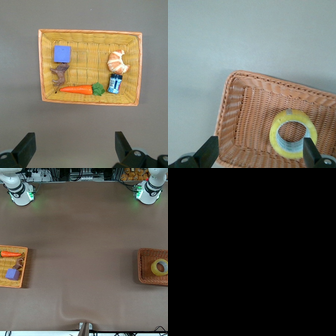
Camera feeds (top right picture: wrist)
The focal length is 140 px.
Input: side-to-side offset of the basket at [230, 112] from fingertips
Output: left 0.092 m
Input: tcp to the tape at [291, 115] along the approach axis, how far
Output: roughly 0.171 m
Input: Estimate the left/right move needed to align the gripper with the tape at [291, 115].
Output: right 0.060 m
